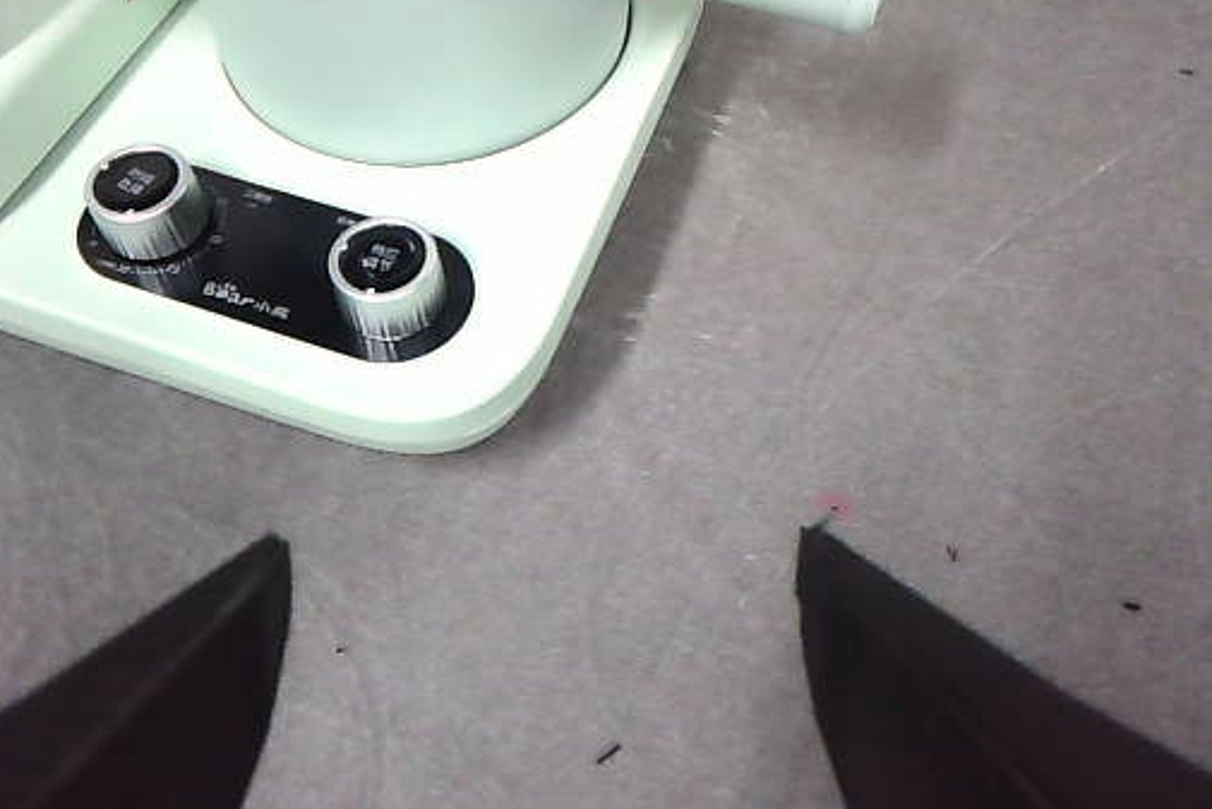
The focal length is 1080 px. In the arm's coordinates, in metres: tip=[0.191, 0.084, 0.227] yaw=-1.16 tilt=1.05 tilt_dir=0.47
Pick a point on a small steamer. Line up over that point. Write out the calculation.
Small steamer: pixel (438, 10)
Going straight down, the gripper lands: below the picture
Gap right in the picture ≈ -0.039 m
Gap up in the picture ≈ 0.211 m
Picture right, in the arm's axes = (cos(yaw), sin(yaw)) = (cos(-1.16), sin(-1.16)) = (0.399, -0.917)
Picture up, in the arm's axes = (-sin(yaw), cos(yaw)) = (0.917, 0.399)
Move = gap right × picture right + gap up × picture up = -0.039 × (0.399, -0.917) + 0.211 × (0.917, 0.399) = (0.178, 0.120) m
Goal = tip + move = (0.191, 0.084) + (0.178, 0.120) = (0.369, 0.204) m
Distance to move = √(0.178² + 0.120²) = 0.215 m
Lined up to begin with (within 0.02 m)? 0.215 ≥ 0.02, so no
